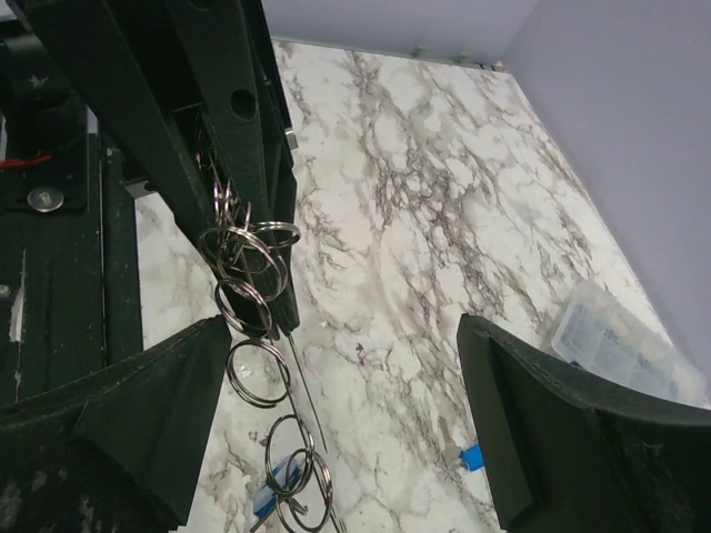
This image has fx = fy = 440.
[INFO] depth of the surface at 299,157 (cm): 57.5
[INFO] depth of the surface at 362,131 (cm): 64.2
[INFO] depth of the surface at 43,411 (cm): 7.2
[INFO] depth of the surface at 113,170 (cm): 47.9
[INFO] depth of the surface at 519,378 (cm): 9.2
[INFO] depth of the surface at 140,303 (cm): 41.6
